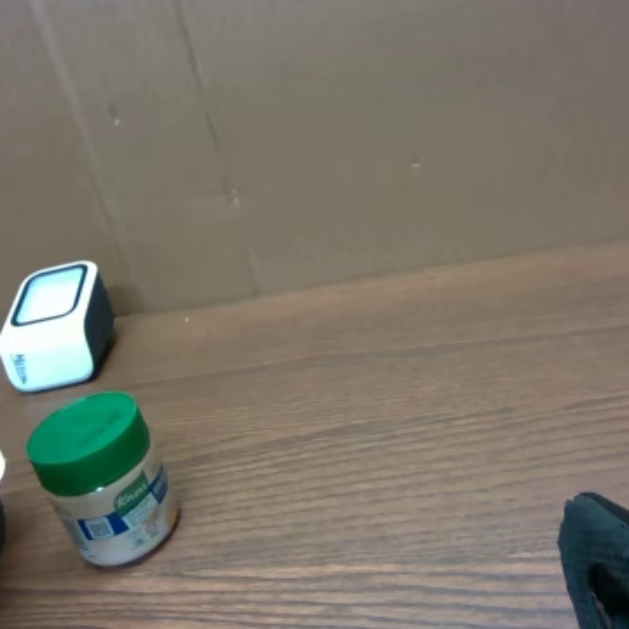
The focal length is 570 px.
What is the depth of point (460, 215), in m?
0.582
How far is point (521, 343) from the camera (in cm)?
44.6
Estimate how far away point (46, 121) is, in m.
0.601
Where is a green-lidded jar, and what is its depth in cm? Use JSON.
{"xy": [89, 448], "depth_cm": 30.6}
